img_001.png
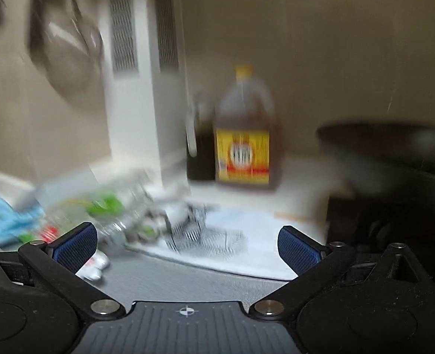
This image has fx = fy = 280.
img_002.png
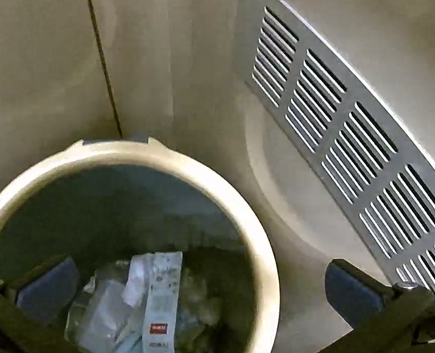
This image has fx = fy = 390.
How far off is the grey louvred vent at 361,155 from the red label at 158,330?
About 32.2 cm
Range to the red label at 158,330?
About 41.5 cm
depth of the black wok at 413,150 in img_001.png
About 38.3 cm
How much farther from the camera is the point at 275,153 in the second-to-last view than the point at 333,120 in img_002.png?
36.7 cm
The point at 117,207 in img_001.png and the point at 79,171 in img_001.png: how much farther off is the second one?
About 22.0 cm
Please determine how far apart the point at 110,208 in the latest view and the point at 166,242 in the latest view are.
About 9.7 cm
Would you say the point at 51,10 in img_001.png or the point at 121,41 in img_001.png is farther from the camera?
The point at 121,41 in img_001.png
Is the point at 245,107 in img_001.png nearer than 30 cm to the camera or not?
No
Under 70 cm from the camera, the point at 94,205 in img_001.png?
Yes
